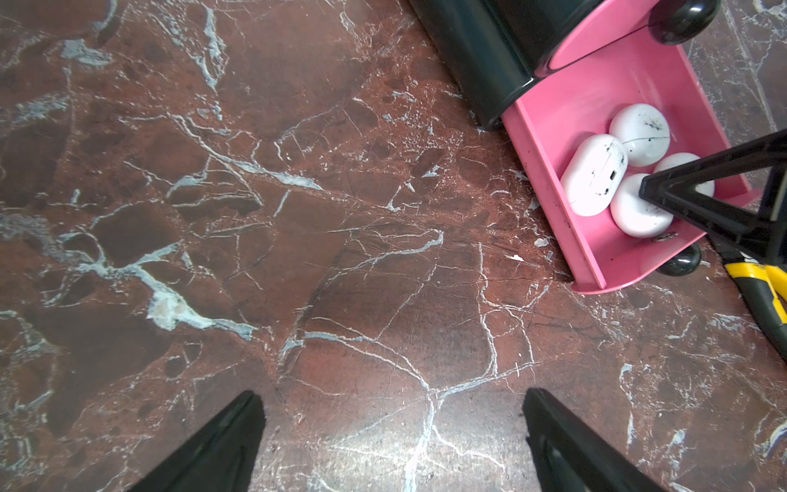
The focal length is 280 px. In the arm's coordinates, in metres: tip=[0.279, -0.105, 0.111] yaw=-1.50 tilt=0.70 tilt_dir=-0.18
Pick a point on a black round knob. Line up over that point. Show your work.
Black round knob: pixel (684, 262)
Going straight down, the gripper lands at: (363, 354)
Error right in the picture ≈ 0.238 m
Error up in the picture ≈ 0.059 m
Picture right, in the arm's axes = (cos(yaw), sin(yaw)) = (cos(-1.50), sin(-1.50)) = (0.071, -0.997)
Picture up, in the arm's axes = (-sin(yaw), cos(yaw)) = (0.997, 0.071)
Move = error right × picture right + error up × picture up = 0.238 × (0.071, -0.997) + 0.059 × (0.997, 0.071) = (0.076, -0.233) m
Goal = tip + move = (0.279, -0.105) + (0.076, -0.233) = (0.355, -0.338) m
Distance to move = √(0.076² + (-0.233)²) = 0.245 m
Lined up before moving (within 0.02 m)? 0.245 ≥ 0.02, so no
